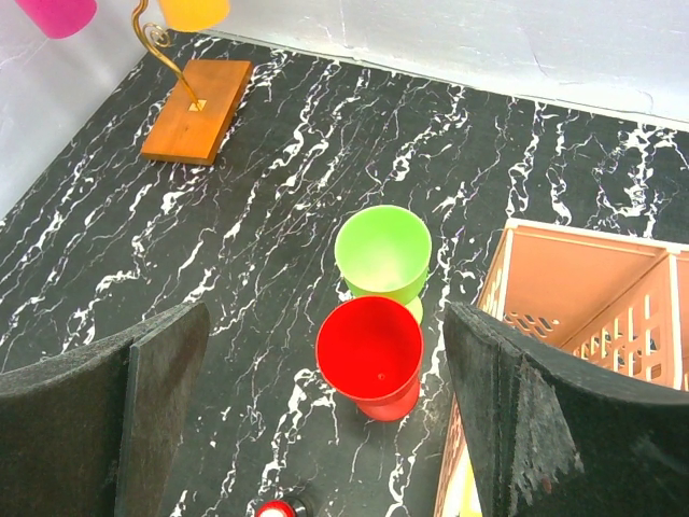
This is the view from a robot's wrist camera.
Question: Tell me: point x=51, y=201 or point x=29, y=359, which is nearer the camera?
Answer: Point x=29, y=359.

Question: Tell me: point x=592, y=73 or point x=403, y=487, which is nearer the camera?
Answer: Point x=403, y=487.

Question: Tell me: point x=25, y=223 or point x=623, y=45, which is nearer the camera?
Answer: Point x=623, y=45.

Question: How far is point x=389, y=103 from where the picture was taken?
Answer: 25.8 inches.

